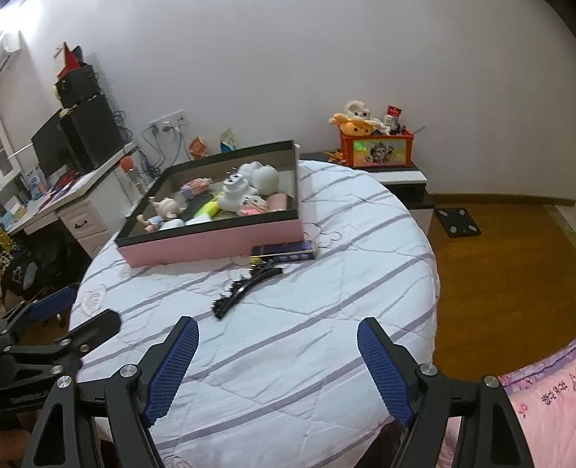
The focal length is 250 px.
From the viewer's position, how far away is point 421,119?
1.11 m

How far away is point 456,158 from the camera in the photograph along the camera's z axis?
123.2cm

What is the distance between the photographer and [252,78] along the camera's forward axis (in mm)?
1042

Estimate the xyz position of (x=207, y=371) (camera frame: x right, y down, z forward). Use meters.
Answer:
(-0.077, 0.131, 0.201)

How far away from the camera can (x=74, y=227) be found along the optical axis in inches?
36.39

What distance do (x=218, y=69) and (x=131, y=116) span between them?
0.59 metres

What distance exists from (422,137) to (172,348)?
1496 millimetres

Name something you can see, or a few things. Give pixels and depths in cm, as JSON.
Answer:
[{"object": "pink box", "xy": [217, 242], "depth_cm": 30.6}, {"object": "hair clip", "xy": [246, 285], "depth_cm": 27.1}]

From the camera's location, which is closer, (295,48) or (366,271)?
(366,271)

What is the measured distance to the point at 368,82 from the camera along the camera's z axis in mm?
1023

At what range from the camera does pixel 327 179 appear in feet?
1.38

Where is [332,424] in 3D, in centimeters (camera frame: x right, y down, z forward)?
(3.8, 15.0, 15.2)

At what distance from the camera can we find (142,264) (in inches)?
13.18

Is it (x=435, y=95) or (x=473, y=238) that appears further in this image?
(x=473, y=238)

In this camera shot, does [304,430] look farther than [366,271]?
No

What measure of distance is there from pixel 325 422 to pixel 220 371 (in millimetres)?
109

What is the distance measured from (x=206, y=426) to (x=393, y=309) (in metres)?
0.21

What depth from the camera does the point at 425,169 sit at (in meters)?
1.31
